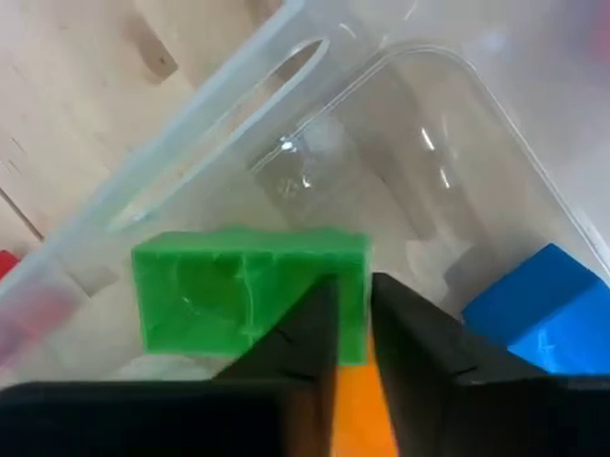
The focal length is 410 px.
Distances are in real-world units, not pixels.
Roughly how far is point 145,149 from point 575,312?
145mm

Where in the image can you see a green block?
[240,305]

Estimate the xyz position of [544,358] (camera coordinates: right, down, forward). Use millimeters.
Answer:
(66, 36, 111)

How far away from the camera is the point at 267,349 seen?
0.221 feet

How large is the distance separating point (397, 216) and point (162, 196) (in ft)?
0.277

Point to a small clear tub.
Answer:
[235, 94]

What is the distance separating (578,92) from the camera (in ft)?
0.405

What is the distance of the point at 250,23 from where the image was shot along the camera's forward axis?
5.16 inches

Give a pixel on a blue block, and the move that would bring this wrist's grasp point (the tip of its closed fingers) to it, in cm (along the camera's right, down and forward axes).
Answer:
(559, 311), offset (5.5, 0.5, 0.3)

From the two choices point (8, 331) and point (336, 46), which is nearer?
point (336, 46)

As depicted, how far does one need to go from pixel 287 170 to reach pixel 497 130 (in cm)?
7.0

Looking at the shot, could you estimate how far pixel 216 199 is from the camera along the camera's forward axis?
15.0 centimetres

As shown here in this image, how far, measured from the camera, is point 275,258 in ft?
0.359

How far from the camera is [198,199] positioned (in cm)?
15.1

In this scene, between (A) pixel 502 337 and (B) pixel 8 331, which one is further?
(B) pixel 8 331

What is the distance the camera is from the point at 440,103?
0.130 metres

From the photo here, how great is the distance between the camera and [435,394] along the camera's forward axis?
0.063 metres

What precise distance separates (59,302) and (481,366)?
16.8cm

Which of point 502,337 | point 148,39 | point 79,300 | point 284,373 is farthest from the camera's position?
point 79,300

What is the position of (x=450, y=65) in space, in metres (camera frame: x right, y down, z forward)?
(0.045, -0.051, 0.126)
